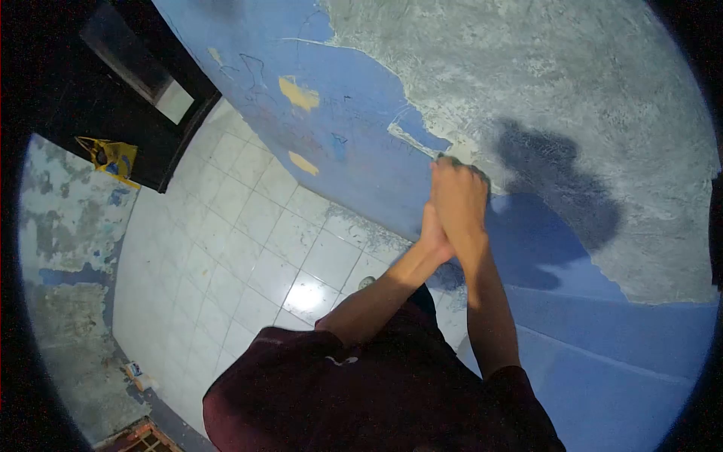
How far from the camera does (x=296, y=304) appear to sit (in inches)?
54.37

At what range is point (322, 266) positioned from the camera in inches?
56.60

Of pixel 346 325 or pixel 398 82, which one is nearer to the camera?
pixel 398 82

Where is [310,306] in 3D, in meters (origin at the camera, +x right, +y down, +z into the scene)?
(-0.401, 0.478, 1.386)

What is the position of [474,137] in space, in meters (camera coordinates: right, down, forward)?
(0.143, -0.133, 0.287)

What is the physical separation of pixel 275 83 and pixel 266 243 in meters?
1.245

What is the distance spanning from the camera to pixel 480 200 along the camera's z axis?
292mm

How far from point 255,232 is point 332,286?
644mm

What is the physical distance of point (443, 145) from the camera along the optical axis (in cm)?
35.1

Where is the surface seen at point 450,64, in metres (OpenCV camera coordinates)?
(0.083, -0.178, 0.191)

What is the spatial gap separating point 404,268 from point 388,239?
107.7 cm

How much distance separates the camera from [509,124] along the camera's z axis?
22.5 cm

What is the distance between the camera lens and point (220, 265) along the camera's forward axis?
1.391 m

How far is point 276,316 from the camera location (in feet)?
4.435

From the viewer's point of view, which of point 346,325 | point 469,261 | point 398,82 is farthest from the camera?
point 346,325

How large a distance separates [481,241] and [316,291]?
127.4 cm

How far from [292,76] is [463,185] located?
35.3 cm

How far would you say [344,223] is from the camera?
1.451 m

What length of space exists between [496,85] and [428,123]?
0.138 m

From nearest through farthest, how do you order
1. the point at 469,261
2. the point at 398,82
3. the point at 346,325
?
the point at 398,82 → the point at 469,261 → the point at 346,325

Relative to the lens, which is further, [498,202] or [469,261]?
[498,202]

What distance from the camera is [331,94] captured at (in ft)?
1.153

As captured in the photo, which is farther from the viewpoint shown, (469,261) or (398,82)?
(469,261)
